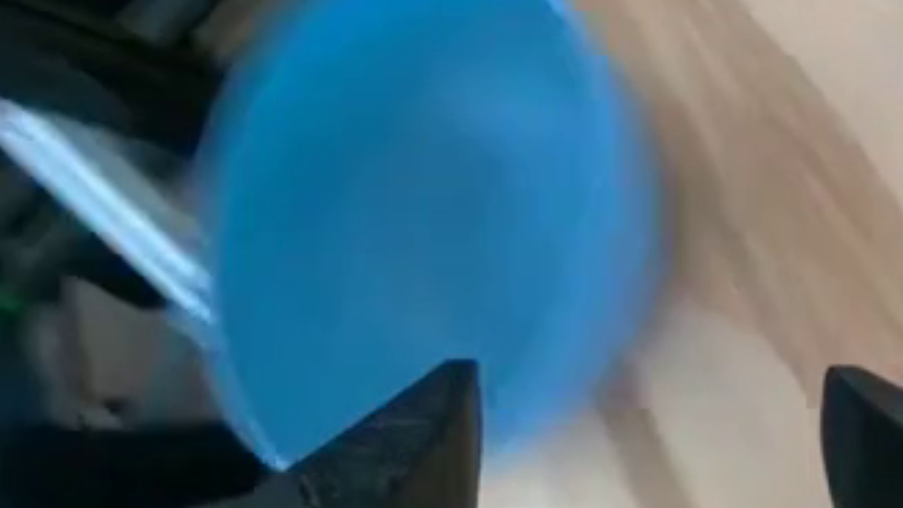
From the viewpoint of this photo, the blue bowl at x=418, y=186 is 31.0 cm away.
Relative to the gripper, the blue bowl at x=418, y=186 is on the left.
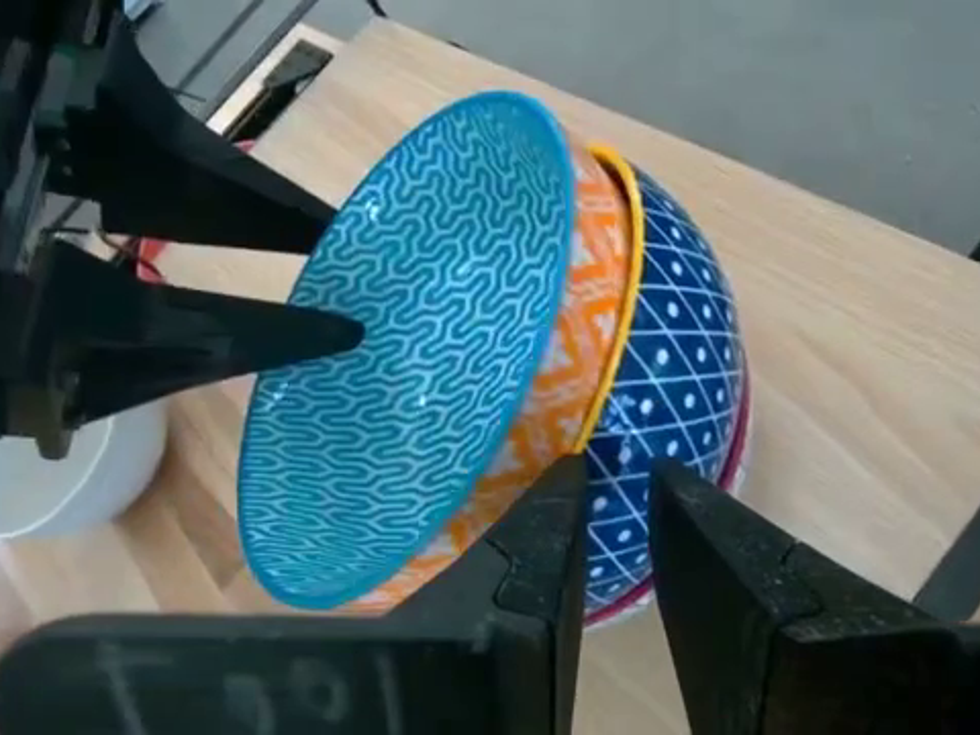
From the viewpoint of this photo, the light blue wave-patterned bowl at x=407, y=350 is 19.7 cm away.
Relative to the gripper, the light blue wave-patterned bowl at x=407, y=350 is on the left.
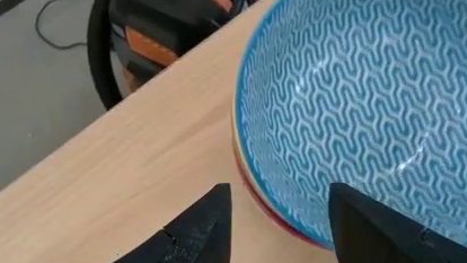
From the viewpoint of this photo, the bowl at x=403, y=99 is 16.4 cm away.
Relative to the gripper, the bowl at x=403, y=99 is on the right.
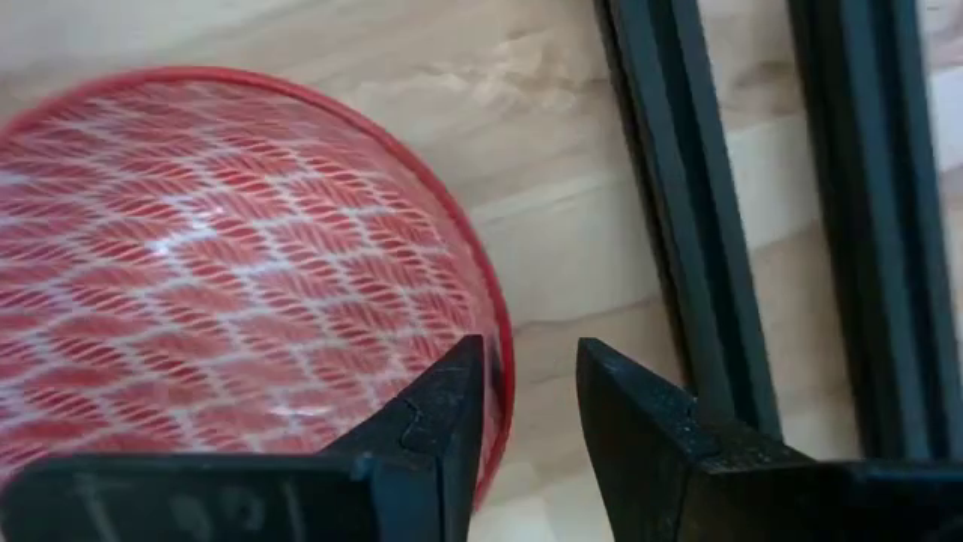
From the viewpoint of this photo, the pink patterned bowl at x=226, y=271 is 14.1 cm away.
Relative to the gripper, the pink patterned bowl at x=226, y=271 is on the left.
